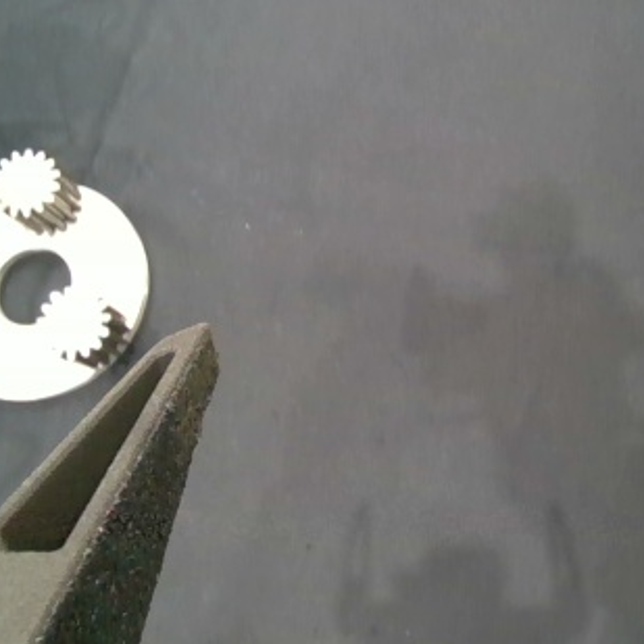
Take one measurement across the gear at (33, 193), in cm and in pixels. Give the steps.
Physical span ≈ 3.7 cm
Opposite edges: (12, 215), (58, 170)
Apparent span = √((58 - 12)² + (215 - 170)²) = 64 px
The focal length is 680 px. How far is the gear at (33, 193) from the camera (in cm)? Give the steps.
Depth = focal length · physical span / apparent span = 680 · 3.7 / 64 = 39.3 cm
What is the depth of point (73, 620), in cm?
7.3
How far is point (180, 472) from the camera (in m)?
0.112
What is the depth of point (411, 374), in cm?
39.4
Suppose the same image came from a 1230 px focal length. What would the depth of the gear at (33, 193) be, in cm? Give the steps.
Depth = focal length · physical span / apparent span = 1230 · 3.7 / 64 = 71.1 cm
